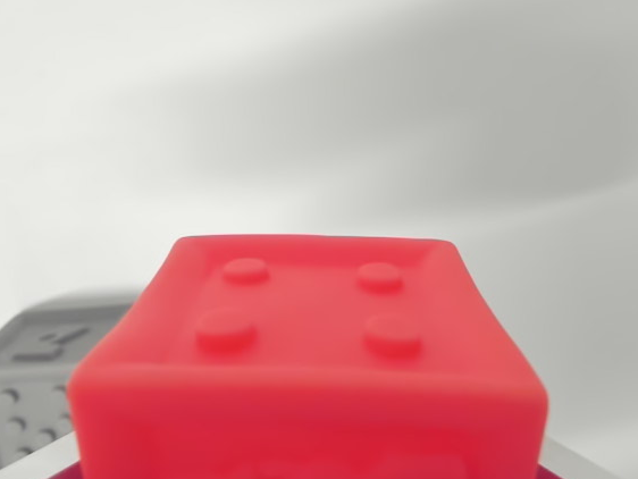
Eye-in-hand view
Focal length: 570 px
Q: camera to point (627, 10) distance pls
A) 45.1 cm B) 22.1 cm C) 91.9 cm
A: B
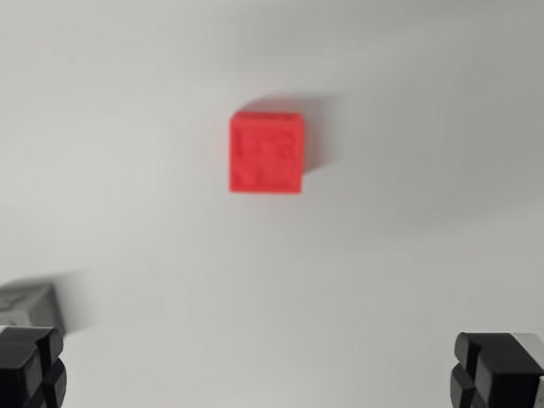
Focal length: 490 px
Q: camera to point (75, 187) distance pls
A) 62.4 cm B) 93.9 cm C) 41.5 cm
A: C
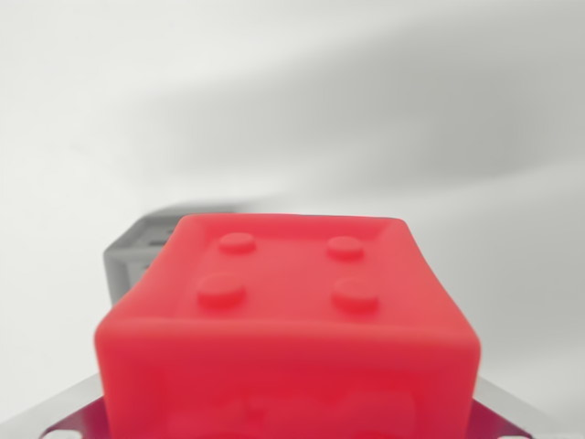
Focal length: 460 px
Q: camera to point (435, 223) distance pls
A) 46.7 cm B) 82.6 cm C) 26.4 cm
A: C
